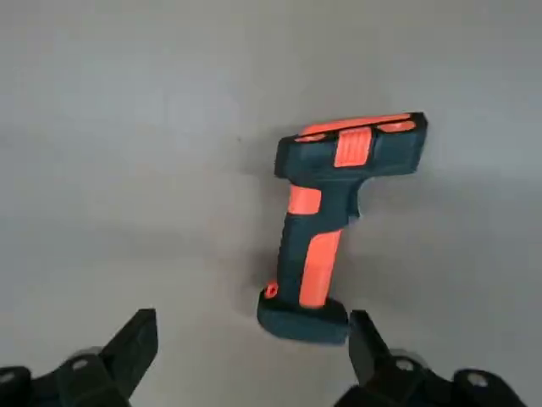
What's the depth of the spot at pixel (213, 293) in this frame? Roughly is fine. -> 29 centimetres.
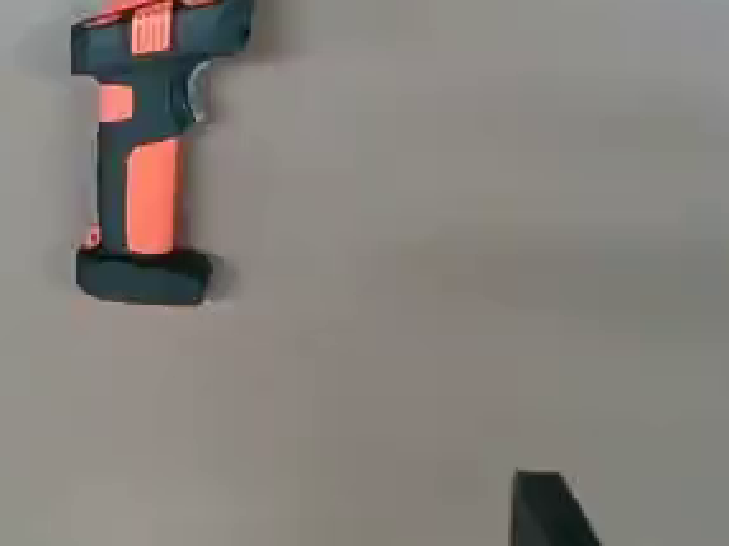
What's the depth of the spot at pixel (143, 19) in this frame? Roughly is fine. -> 50 centimetres.
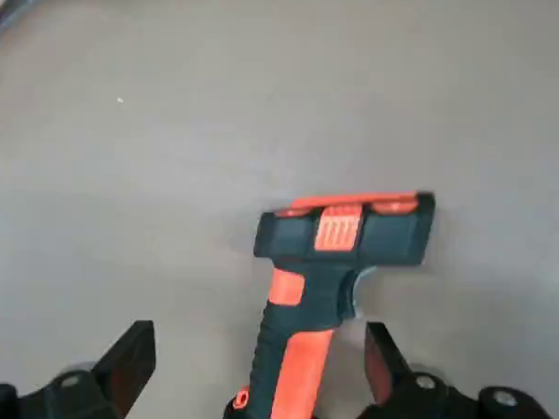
What's the depth of the spot at pixel (216, 106) in this frame? Roughly is fine. -> 28 centimetres.
